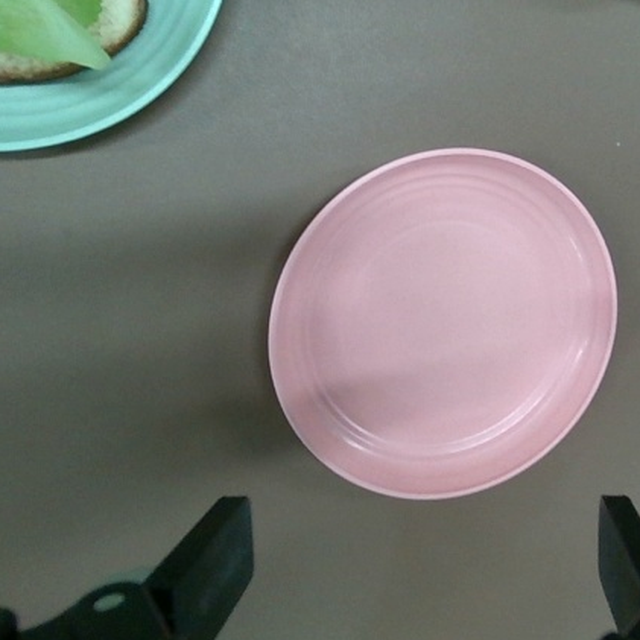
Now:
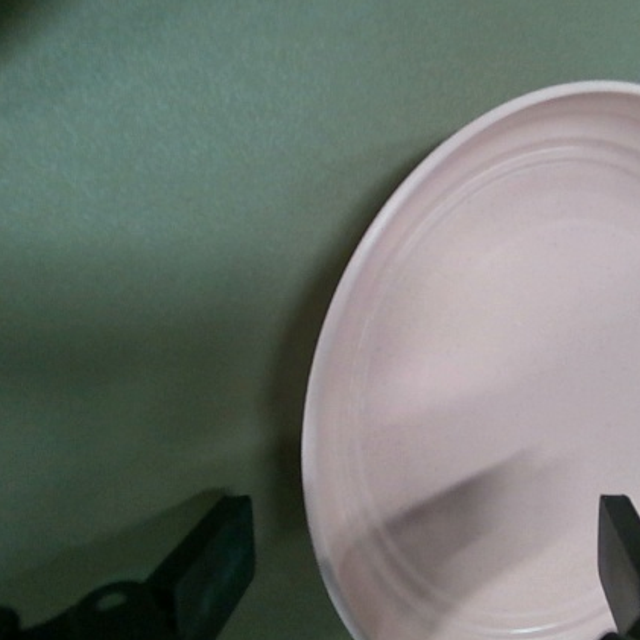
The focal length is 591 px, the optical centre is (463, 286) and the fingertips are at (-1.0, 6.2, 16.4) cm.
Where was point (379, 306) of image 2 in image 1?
[326, 255]
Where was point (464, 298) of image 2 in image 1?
[381, 258]
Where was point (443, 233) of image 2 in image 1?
[368, 220]
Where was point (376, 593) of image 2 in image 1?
[320, 423]
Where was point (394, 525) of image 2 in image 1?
[329, 385]
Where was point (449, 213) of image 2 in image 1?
[372, 209]
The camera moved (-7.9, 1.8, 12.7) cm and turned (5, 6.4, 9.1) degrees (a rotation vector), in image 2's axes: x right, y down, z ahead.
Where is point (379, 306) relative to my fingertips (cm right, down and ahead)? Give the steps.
Same point in image 1: (326, 255)
Lens distortion: small
Without the rotation = (326, 255) rotated by (-5, -6.4, -9.1) degrees = (255, 334)
Parallax in x = 255 − 379 = -124 px
Pixels from centre = 255 − 463 = -208 px
Depth = (focal length × move right − pixels from centre × move ahead) ÷ parallax = (591 × (-7.9) − (-208) × 12.7) ÷ (-124) = (-4668.9 − (-2641.6)) ÷ (-124) = -2027.3 ÷ (-124) = 16.3 cm
Right of the camera = (x − centre x) × depth ÷ focal length = (379 − 463) × 16.3 ÷ 591 = -2.3 cm
Down from the camera = (y − centre y) × depth ÷ focal length = (306 − 286) × 16.3 ÷ 591 = 0.6 cm
From the fingertips = (right, down, depth) − fingertips = (-2.3, 0.6, 16.3) − (-1.0, 6.2, 16.4) = (-1.3, -5.6, -0.1) cm
Would the fingertips close on that exact spot? no
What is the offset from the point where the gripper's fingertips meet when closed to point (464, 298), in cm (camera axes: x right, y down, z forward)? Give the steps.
Same point in image 1: (381, 258)
Lens distortion: small
Without the rotation = (381, 258) rotated by (-5, -6.4, -9.1) degrees = (313, 328)
Parallax in x = 313 − 464 = -151 px
Pixels from centre = 313 − 463 = -150 px
Depth = (focal length × move right − pixels from centre × move ahead) ÷ parallax = (591 × (-7.9) − (-150) × 12.7) ÷ (-151) = (-4668.9 − (-1905)) ÷ (-151) = -2763.9 ÷ (-151) = 18.3 cm
Right of the camera = (x − centre x) × depth ÷ focal length = (464 − 463) × 18.3 ÷ 591 = 0.0 cm
Down from the camera = (y − centre y) × depth ÷ focal length = (298 − 286) × 18.3 ÷ 591 = 0.4 cm
From the fingertips = (right, down, depth) − fingertips = (0.0, 0.4, 18.3) − (-1.0, 6.2, 16.4) = (1.0, -5.8, 1.9) cm
Would the fingertips close on that exact spot? no
